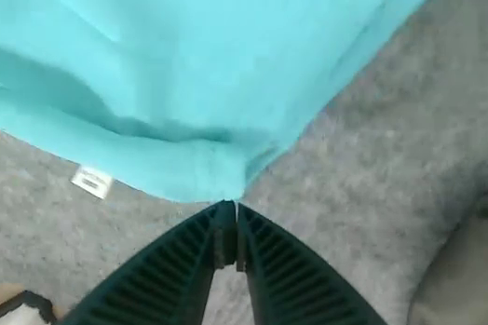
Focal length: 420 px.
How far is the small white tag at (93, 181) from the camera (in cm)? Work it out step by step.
Real size: about 1.7 cm
Opposite edges: (75, 172), (109, 189)
Size in pixels = sqrt((109 - 75)^2 + (189 - 172)^2) = 38 px
Distance = focal length * real size / size in pixels = 420 * 1.7 / 38 = 18.8 cm
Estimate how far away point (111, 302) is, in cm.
8.7
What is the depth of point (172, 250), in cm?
10.7
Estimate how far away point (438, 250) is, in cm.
18.3
